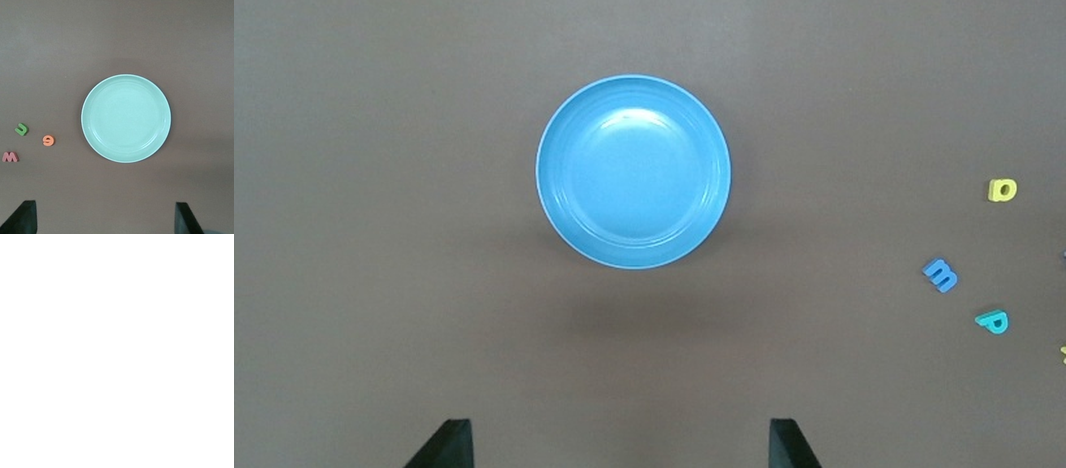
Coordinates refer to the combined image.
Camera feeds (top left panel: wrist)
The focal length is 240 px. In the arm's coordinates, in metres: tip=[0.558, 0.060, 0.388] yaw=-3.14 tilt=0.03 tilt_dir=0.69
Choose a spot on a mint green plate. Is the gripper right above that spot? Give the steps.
Mint green plate: pixel (126, 117)
Spot straight below the gripper: (121, 124)
Offset right in the image: about 0.012 m
Offset up in the image: about 0.015 m
Image right, in the arm's axes = (cos(yaw), sin(yaw)) = (cos(-3.14), sin(-3.14)) = (-1.000, -0.002)
Image up, in the arm's axes = (-sin(yaw), cos(yaw)) = (0.002, -1.000)
Move = offset right * image right + offset up * image up = 0.012 * (-1.000, -0.002) + 0.015 * (0.002, -1.000) = (-0.012, -0.015) m
Target = tip + move = (0.558, 0.060) + (-0.012, -0.015) = (0.546, 0.045) m
Length of the move = sqrt((-0.012)^2 + (-0.015)^2) = 0.019 m
Lined up (within 0.02 m)? 0.019 < 0.02, so yes
